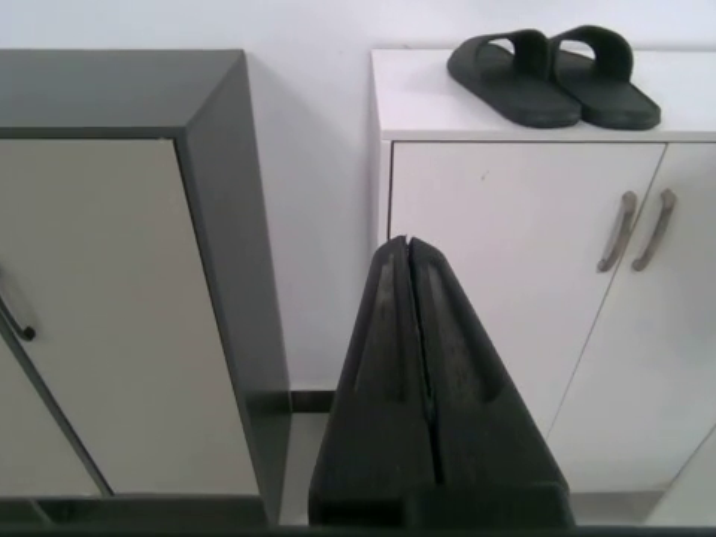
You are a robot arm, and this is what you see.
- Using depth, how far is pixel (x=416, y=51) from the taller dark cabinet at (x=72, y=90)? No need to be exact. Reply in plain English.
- About 0.34 metres apart.
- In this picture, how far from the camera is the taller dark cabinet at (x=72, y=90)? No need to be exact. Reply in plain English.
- About 0.42 metres from the camera.
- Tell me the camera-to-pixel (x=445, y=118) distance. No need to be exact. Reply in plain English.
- About 0.37 metres from the camera.
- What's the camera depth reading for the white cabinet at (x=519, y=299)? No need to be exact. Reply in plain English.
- Close to 0.46 metres.
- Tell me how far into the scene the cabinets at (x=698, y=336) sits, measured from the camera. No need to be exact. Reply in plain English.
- 0.49 metres, roughly.
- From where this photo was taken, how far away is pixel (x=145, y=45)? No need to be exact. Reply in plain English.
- Approximately 0.54 metres.
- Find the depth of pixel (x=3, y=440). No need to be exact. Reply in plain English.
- Pixel (x=3, y=440) sits about 0.59 metres away.
